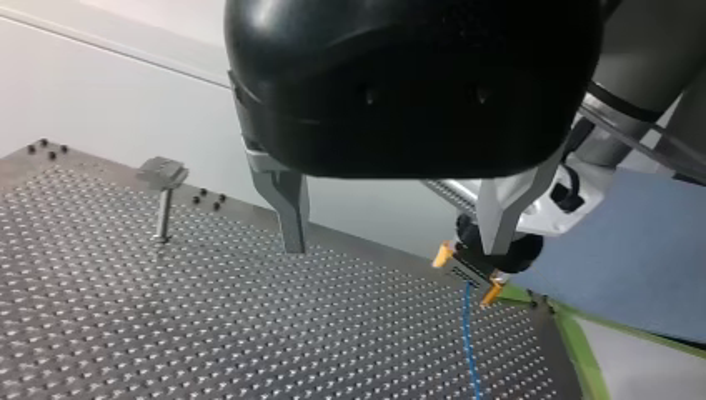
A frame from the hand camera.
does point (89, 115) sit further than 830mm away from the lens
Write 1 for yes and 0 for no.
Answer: 1
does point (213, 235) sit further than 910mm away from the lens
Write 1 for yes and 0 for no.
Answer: 0
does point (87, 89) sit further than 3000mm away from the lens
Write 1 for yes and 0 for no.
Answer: 0
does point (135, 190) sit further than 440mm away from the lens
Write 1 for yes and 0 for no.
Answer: 1
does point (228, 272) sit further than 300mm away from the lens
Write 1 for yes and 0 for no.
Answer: 1
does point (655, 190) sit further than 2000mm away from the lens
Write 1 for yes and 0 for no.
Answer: 0
